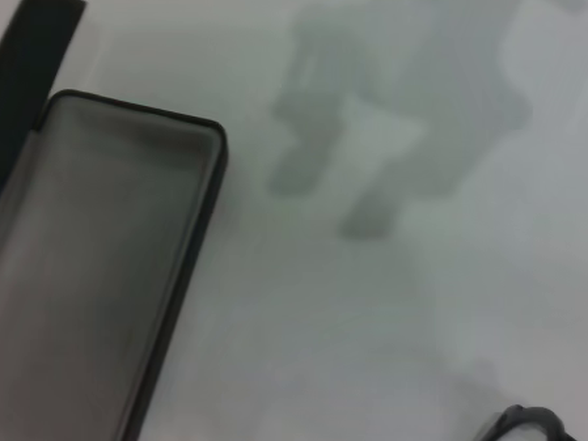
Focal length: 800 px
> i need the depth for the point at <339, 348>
about 25.6 cm
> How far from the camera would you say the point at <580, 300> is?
about 26.3 cm
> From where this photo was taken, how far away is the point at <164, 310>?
about 25.3 cm
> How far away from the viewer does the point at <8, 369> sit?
about 24.8 cm
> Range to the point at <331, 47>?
about 30.0 cm
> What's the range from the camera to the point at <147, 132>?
about 26.9 cm
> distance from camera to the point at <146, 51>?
about 29.7 cm
